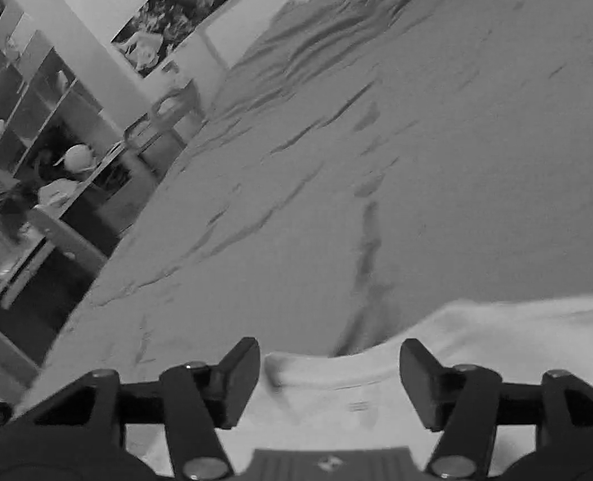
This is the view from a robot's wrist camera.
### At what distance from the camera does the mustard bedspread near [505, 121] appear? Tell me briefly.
Approximately 40.1 cm.

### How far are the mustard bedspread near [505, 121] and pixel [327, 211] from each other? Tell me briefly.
roughly 23.5 cm

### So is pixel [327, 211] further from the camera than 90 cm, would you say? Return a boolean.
False

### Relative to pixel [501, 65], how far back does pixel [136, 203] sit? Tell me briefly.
Something like 152.7 cm.

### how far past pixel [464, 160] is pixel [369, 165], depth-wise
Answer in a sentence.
I'd say 14.2 cm.

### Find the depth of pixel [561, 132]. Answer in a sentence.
It's 32.4 cm away.

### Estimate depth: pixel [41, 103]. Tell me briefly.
Approximately 208.2 cm.

